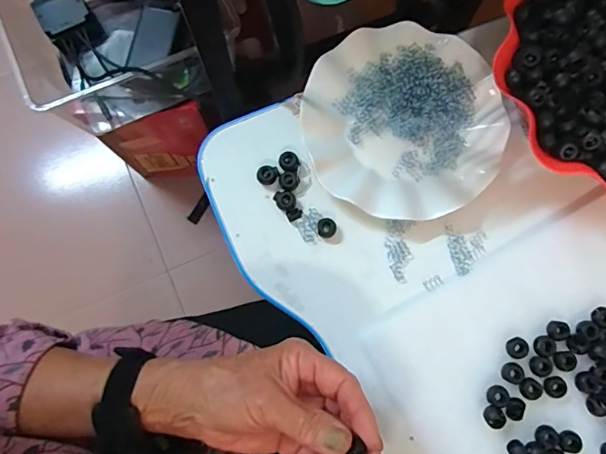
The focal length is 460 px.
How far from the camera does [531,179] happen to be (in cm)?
42.6

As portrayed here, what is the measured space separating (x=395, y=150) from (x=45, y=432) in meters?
0.35

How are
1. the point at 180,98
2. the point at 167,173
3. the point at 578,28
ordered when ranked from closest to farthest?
the point at 578,28
the point at 180,98
the point at 167,173

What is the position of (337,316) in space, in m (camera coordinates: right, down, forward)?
(0.031, 0.077, 0.396)

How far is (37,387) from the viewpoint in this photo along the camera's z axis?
0.33 meters

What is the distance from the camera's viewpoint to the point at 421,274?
1.323 ft

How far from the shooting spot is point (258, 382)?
29.7cm

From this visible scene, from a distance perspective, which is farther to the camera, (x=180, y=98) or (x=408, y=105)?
(x=180, y=98)

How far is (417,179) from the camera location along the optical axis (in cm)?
41.7

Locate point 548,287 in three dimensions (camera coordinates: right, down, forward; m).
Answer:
(0.217, 0.054, 0.393)

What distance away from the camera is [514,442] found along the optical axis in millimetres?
362

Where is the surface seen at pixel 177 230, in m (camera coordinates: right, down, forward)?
(-0.293, 0.008, 1.089)

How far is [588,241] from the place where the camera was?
15.82 inches

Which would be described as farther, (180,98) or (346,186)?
(180,98)

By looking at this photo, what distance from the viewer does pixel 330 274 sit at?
0.41 metres

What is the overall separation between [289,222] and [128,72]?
1.197 feet

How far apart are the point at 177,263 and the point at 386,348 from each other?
76.9 centimetres

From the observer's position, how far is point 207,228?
42.38 inches

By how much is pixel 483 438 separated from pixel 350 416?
14.8cm

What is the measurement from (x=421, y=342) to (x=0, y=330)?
334mm

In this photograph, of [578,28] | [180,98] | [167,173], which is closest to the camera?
[578,28]

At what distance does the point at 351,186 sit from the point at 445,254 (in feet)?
0.35

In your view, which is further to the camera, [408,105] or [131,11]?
[131,11]
